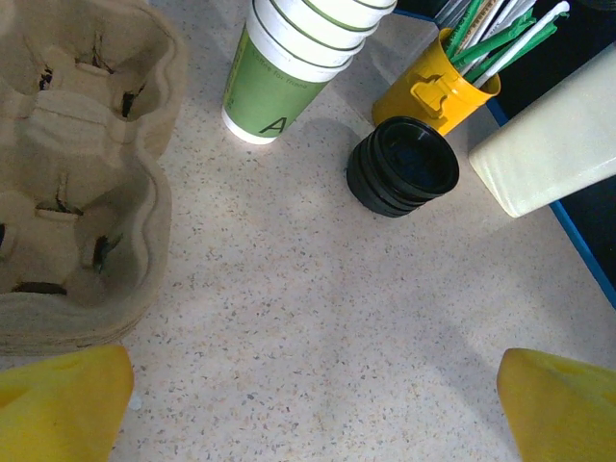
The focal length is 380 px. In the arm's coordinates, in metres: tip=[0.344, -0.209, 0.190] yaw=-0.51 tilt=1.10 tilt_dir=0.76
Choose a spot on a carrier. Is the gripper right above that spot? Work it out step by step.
Carrier: at (67, 164)
Going straight down, the gripper lands at: (167, 416)
Offset right in the image ≈ -0.086 m
Offset up in the image ≈ 0.104 m
Image right, in the arm's axes = (cos(yaw), sin(yaw)) = (cos(-0.51), sin(-0.51)) = (0.873, -0.488)
Image up, in the arm's axes = (-sin(yaw), cos(yaw)) = (0.488, 0.873)
Move = offset right · image right + offset up · image up = -0.086 · (0.873, -0.488) + 0.104 · (0.488, 0.873) = (-0.024, 0.133) m
Target = tip + move = (0.344, -0.209) + (-0.024, 0.133) = (0.320, -0.076) m
Length of the move = √((-0.024)² + 0.133²) = 0.135 m
Lined up (within 0.02 m)? 0.135 ≥ 0.02, so no
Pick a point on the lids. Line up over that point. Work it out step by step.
Lids: at (404, 168)
Going straight down, the gripper lands at: (167, 416)
Offset right in the image ≈ 0.165 m
Offset up in the image ≈ 0.219 m
Image right, in the arm's axes = (cos(yaw), sin(yaw)) = (cos(-0.51), sin(-0.51)) = (0.873, -0.488)
Image up, in the arm's axes = (-sin(yaw), cos(yaw)) = (0.488, 0.873)
Move = offset right · image right + offset up · image up = 0.165 · (0.873, -0.488) + 0.219 · (0.488, 0.873) = (0.251, 0.111) m
Target = tip + move = (0.344, -0.209) + (0.251, 0.111) = (0.595, -0.098) m
Length of the move = √(0.251² + 0.111²) = 0.274 m
Lined up before the move (within 0.02 m)? 0.274 ≥ 0.02, so no
